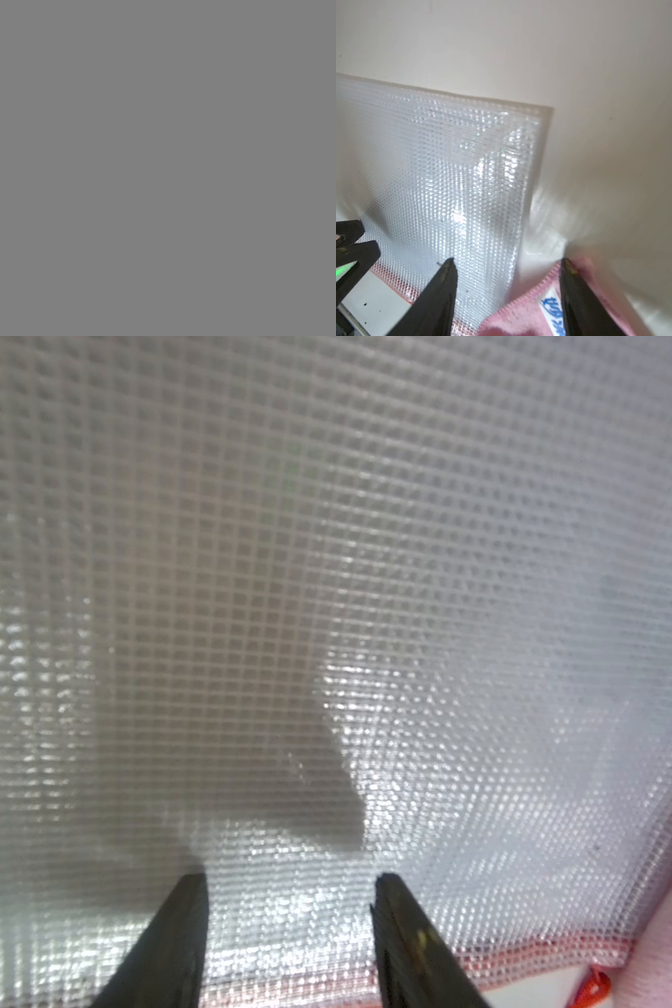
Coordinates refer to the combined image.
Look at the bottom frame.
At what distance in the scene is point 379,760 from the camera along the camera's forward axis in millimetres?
105

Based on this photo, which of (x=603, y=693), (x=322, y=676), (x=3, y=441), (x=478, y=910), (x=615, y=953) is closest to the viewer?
(x=3, y=441)

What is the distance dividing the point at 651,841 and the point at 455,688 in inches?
4.16

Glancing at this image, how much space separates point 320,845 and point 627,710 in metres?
0.092

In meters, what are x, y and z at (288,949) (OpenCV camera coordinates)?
(-0.015, 0.079, 0.118)

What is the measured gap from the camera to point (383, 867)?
0.390 ft

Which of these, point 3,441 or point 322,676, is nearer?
point 3,441

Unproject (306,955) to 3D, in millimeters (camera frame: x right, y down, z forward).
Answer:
(-10, 82, 121)

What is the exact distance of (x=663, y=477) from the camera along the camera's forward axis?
0.094 metres

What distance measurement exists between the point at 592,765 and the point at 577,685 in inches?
1.12

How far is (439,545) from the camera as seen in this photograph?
0.086m

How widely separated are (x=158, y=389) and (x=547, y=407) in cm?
7.2

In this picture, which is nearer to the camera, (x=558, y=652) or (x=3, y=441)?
(x=3, y=441)

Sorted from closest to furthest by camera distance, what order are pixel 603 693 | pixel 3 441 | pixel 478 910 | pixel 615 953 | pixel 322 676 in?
pixel 3 441, pixel 322 676, pixel 603 693, pixel 478 910, pixel 615 953

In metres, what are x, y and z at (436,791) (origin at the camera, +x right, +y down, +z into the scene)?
(0.027, 0.031, 0.113)

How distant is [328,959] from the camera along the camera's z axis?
0.124m

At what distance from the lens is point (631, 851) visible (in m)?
0.149

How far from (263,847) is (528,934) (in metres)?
0.108

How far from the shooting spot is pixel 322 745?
99 mm

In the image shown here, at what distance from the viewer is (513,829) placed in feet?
0.416

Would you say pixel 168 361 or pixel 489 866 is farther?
pixel 489 866

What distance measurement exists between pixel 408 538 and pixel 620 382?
49mm

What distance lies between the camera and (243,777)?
0.315 feet
